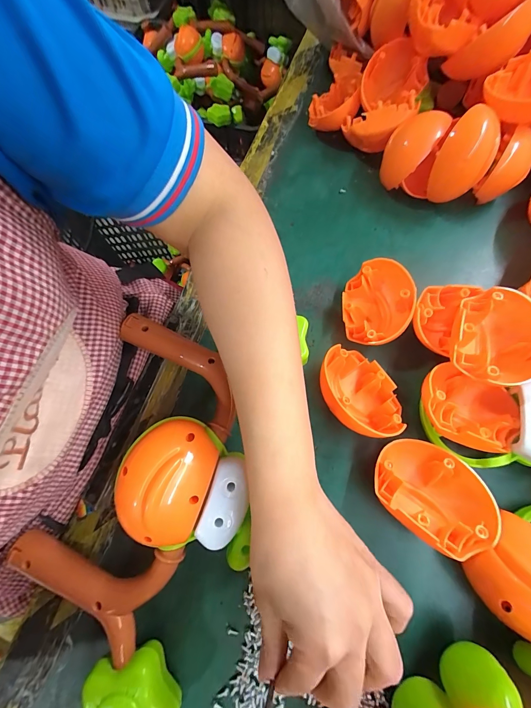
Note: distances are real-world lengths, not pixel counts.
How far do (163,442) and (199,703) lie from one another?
0.672 ft

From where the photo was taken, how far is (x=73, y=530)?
27.9 cm

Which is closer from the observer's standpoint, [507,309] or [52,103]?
[52,103]

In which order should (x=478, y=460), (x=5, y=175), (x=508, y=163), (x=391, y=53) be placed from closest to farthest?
(x=5, y=175) < (x=478, y=460) < (x=508, y=163) < (x=391, y=53)

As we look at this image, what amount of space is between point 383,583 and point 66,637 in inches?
10.55

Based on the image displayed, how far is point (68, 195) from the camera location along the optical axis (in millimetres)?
160

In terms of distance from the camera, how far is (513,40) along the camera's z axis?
35.3 centimetres

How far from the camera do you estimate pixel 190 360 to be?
284mm

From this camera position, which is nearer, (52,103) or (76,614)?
(52,103)

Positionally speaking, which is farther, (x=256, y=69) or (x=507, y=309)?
(x=256, y=69)

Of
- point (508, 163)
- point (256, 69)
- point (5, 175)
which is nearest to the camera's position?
point (5, 175)

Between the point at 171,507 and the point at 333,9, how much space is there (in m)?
0.559

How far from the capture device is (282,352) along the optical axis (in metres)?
0.200

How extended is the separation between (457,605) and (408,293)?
0.905 ft

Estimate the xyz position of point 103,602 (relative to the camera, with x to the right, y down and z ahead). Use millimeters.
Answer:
(-123, 189, 231)

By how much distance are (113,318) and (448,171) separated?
0.407m

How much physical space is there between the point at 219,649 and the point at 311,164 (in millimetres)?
535

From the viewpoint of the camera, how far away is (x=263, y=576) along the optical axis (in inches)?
7.02

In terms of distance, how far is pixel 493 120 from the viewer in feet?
1.004

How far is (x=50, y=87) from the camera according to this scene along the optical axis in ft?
0.394

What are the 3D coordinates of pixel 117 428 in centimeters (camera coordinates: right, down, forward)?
(-14.9, 7.5, 30.3)

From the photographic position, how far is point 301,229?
0.379 meters

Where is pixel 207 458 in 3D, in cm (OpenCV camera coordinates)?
(-4.5, 8.0, 23.1)
